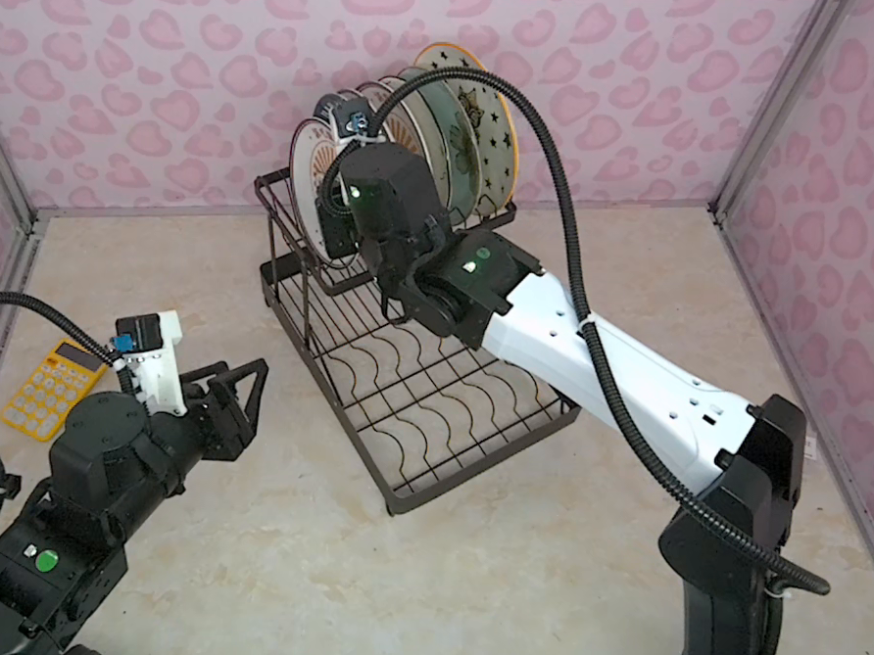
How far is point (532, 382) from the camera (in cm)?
99.5
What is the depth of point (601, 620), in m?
0.829
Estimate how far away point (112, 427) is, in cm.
53.0
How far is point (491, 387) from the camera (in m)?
0.997
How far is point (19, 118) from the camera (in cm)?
112.8
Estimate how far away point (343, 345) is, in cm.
103.3
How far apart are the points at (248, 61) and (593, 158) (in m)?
0.574
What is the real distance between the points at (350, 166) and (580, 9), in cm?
59.8
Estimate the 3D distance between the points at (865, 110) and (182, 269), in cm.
97.8
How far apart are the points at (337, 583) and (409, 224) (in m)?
0.495
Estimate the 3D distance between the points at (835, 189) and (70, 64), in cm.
108.5
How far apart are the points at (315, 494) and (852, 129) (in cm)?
85.5
